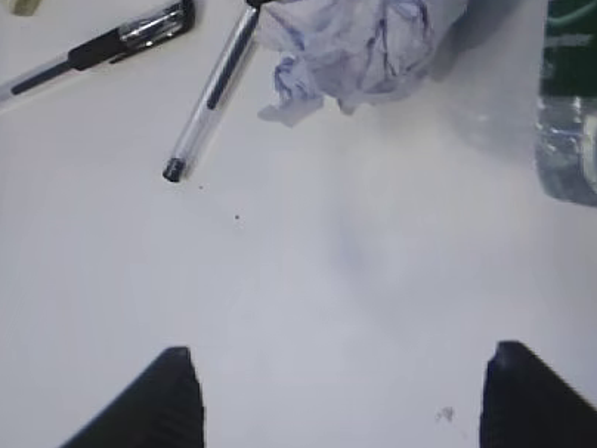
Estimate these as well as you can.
Vertical offset of the waste paper at (x=370, y=12) w.r.t. gripper axis, end-effector frame.
Up: 4 cm
Left or right: which way must the jaws travel to line up with the waste paper at (x=370, y=12)?
Right
Give me the depth of the waste paper at (x=370, y=12).
22 cm
